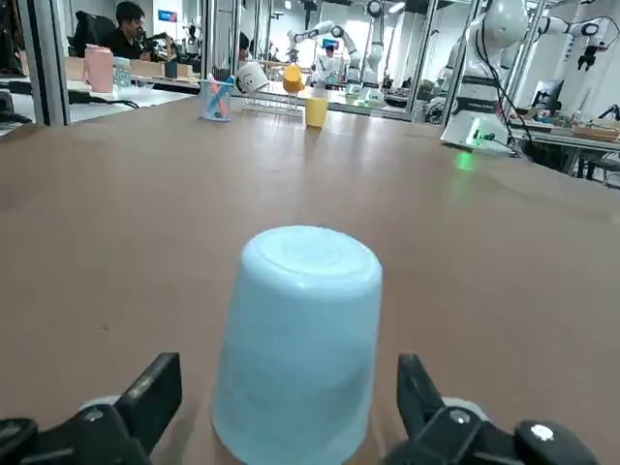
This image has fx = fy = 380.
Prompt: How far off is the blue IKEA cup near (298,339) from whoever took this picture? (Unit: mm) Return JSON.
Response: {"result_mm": 132}

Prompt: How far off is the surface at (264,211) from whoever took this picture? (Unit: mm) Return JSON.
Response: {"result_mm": 424}

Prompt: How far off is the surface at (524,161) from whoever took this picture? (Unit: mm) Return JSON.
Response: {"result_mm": 1097}

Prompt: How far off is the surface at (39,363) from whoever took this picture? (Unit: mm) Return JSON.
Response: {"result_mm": 184}

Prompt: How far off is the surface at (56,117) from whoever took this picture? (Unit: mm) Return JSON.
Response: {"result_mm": 649}

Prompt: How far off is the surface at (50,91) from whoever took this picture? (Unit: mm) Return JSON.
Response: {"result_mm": 627}

